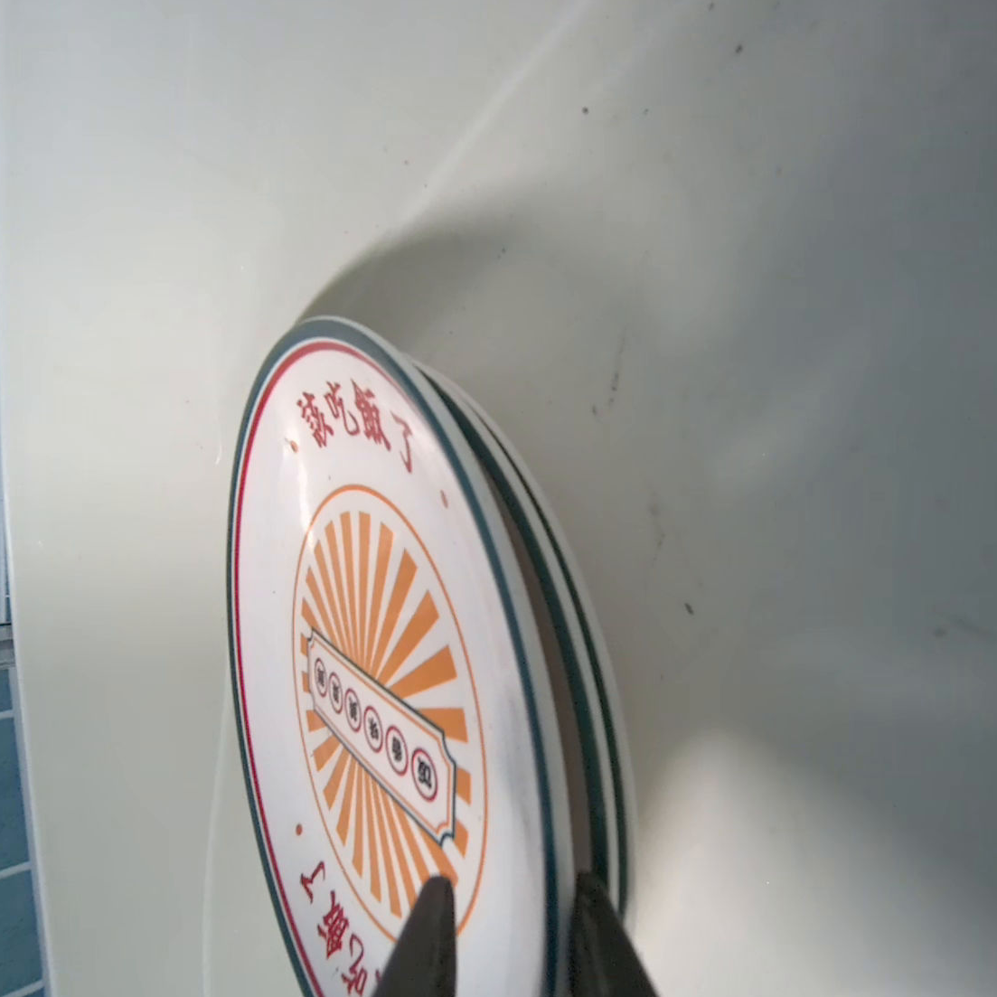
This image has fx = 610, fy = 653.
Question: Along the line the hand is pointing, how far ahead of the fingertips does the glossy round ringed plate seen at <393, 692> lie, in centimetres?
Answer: 6 cm

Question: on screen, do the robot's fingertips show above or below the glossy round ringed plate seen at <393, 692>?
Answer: below

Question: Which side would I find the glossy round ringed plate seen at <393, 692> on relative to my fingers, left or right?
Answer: left

